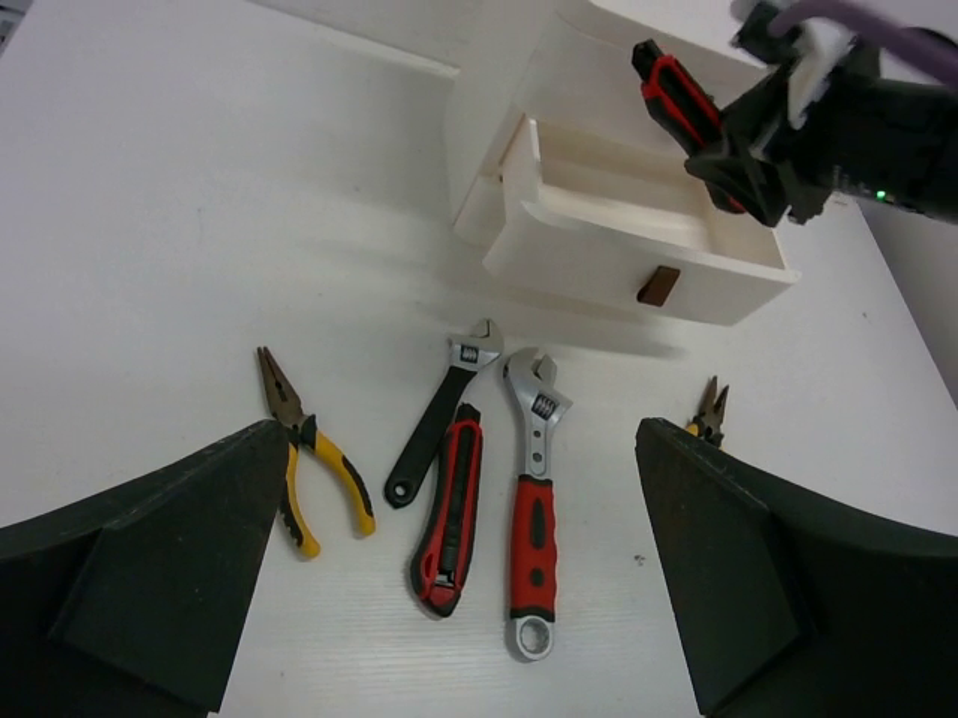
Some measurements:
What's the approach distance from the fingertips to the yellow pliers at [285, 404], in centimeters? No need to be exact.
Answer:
16 centimeters.
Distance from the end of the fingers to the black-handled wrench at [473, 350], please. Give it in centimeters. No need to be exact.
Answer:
36 centimeters.
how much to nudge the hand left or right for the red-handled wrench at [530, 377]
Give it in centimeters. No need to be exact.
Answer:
Right 5 centimeters.
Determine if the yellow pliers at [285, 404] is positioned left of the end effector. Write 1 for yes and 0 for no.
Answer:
1
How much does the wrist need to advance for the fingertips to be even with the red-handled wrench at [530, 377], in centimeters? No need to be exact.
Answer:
23 centimeters.
